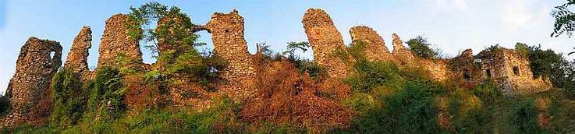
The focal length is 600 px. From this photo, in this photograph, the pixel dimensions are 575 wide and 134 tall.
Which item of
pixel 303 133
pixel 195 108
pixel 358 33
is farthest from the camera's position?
pixel 358 33

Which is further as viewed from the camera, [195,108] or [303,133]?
[195,108]

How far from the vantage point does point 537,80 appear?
933 inches

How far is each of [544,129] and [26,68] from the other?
1588 cm

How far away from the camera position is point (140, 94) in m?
18.2

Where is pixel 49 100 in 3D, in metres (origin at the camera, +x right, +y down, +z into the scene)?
(-7.61, 1.09, 19.22)

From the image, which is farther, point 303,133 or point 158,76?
point 158,76

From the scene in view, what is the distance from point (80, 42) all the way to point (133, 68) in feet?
10.3

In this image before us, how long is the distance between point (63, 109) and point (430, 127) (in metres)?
10.9

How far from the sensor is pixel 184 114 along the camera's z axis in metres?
17.9

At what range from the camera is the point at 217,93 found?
62.4ft

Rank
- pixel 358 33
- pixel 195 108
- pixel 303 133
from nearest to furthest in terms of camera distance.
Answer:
pixel 303 133, pixel 195 108, pixel 358 33

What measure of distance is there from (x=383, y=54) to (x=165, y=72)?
7981 mm

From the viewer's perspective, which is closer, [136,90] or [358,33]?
[136,90]

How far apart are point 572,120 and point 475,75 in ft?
24.5

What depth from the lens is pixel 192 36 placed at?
1888 centimetres

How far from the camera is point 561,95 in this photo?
20.9m

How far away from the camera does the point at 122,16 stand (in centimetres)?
2066

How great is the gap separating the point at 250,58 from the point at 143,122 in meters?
4.48

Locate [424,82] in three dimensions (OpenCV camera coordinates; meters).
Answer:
(4.51, 0.50, 19.83)

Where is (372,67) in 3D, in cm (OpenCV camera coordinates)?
(281, 1, 1983)

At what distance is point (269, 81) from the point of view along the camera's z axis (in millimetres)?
18609

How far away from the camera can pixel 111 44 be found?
20094 millimetres
